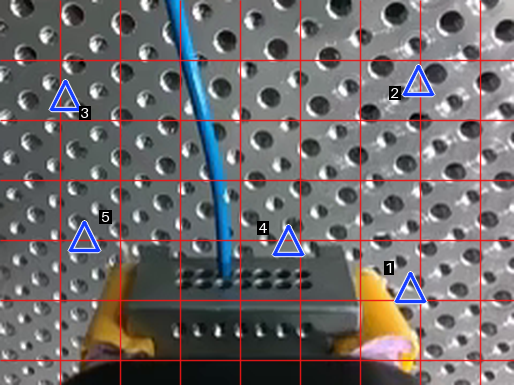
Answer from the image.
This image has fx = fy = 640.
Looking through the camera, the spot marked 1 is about 31cm away.
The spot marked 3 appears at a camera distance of 27cm.
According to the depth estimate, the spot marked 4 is 30cm from the camera.
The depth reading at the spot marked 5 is 31cm.
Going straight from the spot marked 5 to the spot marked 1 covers 16cm.
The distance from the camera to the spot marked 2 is 25cm.
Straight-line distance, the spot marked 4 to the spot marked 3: 12cm.
